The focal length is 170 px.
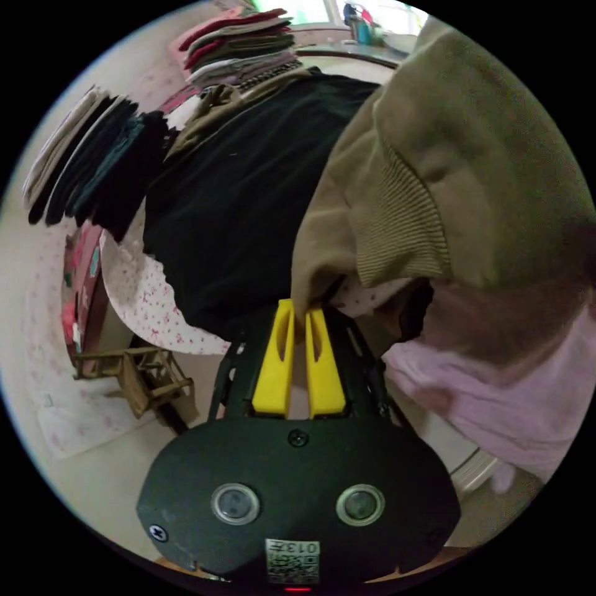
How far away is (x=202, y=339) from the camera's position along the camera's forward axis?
0.259 m

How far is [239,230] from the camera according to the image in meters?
0.246

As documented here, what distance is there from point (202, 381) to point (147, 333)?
1208 millimetres

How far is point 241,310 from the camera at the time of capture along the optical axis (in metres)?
0.231

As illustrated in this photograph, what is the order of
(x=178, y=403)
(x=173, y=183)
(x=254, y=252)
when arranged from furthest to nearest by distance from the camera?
1. (x=178, y=403)
2. (x=173, y=183)
3. (x=254, y=252)

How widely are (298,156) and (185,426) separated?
6.962 feet

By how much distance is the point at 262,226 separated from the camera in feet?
0.776

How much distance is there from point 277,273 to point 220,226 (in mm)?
134

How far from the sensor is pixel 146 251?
0.963ft

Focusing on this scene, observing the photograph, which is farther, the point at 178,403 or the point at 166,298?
the point at 178,403

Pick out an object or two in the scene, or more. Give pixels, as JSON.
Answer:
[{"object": "round floral-clothed table", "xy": [133, 291]}]

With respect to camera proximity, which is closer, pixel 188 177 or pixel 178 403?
pixel 188 177

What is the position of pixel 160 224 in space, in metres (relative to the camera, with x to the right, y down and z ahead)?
(-0.303, -0.167, 0.285)

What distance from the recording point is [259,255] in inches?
9.24

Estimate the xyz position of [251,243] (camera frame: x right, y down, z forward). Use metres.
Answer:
(-0.071, -0.084, 0.239)

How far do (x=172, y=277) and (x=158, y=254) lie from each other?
0.243 ft

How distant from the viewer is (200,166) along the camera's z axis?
0.278 metres

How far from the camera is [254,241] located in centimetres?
23.8
